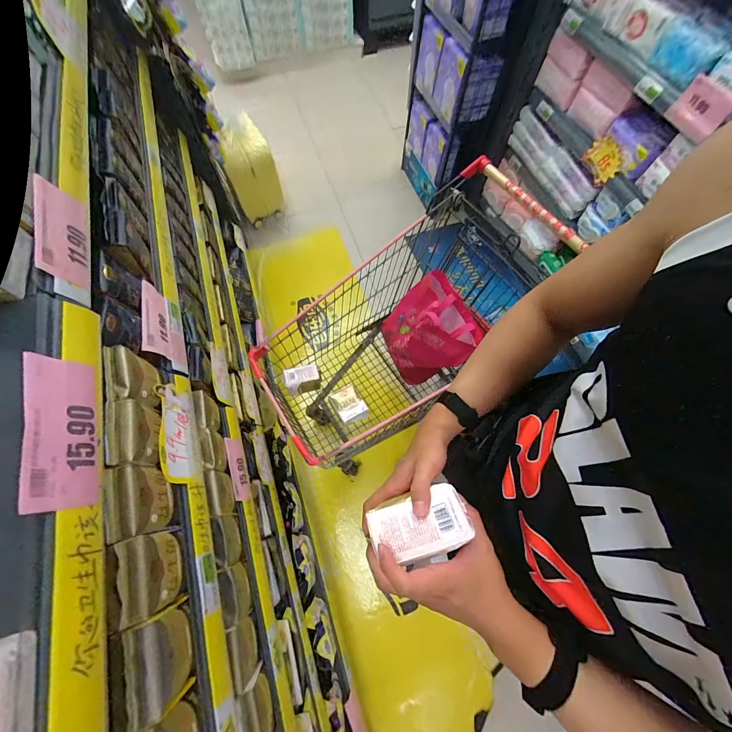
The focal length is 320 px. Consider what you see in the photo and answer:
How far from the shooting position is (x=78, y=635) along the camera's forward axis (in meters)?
0.258

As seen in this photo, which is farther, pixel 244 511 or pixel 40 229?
pixel 244 511

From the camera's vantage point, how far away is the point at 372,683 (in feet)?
3.480

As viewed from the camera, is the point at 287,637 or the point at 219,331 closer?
the point at 287,637

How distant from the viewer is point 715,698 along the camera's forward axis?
7.43 inches

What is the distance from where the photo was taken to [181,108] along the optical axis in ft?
3.611

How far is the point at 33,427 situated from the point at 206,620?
1.175 feet

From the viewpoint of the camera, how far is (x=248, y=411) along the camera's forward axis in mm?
1008

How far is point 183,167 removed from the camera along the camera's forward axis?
113.9 cm

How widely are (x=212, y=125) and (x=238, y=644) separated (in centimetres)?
160.5

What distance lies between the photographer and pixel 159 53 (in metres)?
0.966

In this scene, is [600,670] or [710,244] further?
[600,670]

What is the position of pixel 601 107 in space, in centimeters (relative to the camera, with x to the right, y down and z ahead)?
(81.9, -89.8, 109.4)

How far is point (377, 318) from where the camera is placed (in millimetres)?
1128

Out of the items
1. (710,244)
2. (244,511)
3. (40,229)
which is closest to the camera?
(710,244)

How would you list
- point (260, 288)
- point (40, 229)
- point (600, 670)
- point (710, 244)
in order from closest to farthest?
point (710, 244) < point (600, 670) < point (40, 229) < point (260, 288)

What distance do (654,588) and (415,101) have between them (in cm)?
208.2

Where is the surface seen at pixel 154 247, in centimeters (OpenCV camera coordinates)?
(-45.3, -25.5, 67.7)

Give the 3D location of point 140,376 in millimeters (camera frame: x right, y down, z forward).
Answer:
(-351, 16, 490)

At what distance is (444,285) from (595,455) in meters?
0.755

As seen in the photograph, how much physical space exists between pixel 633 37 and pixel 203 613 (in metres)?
1.730

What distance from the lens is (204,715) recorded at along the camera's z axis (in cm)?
39.1

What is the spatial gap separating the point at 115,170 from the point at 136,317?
1.047ft
